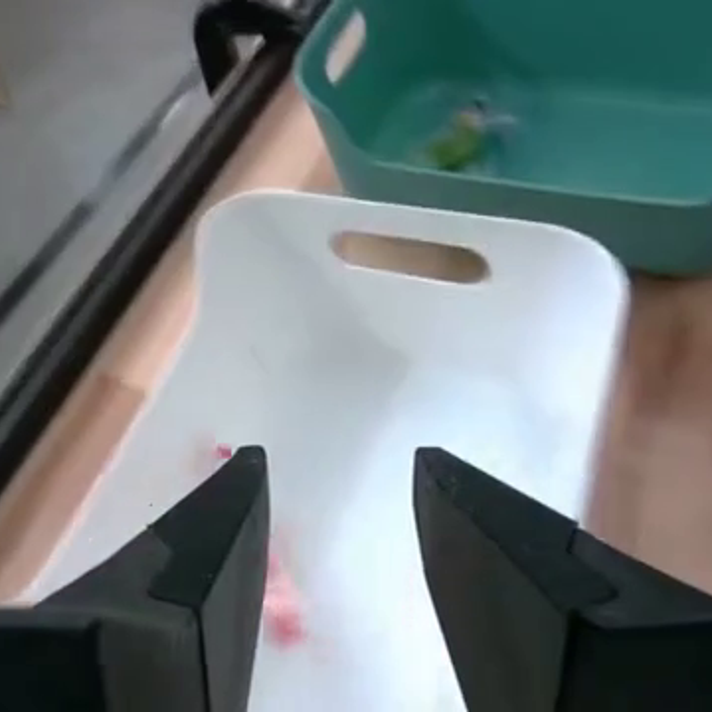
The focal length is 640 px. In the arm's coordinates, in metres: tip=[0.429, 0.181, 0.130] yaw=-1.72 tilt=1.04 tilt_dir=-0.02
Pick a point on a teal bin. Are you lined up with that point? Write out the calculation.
Teal bin: pixel (677, 105)
Where the gripper would land if lowered vertically: (400, 660)
Offset right in the picture ≈ 0.166 m
Offset up in the picture ≈ 0.242 m
Picture right, in the arm's axes = (cos(yaw), sin(yaw)) = (cos(-1.72), sin(-1.72)) = (-0.149, -0.989)
Picture up, in the arm's axes = (-sin(yaw), cos(yaw)) = (0.989, -0.149)
Move = offset right * picture right + offset up * picture up = 0.166 * (-0.149, -0.989) + 0.242 * (0.989, -0.149) = (0.215, -0.200) m
Goal = tip + move = (0.429, 0.181) + (0.215, -0.200) = (0.644, -0.019) m
Distance to move = sqrt(0.215^2 + (-0.200)^2) = 0.294 m
Lined up (within 0.02 m)? 0.294 >= 0.02, so no
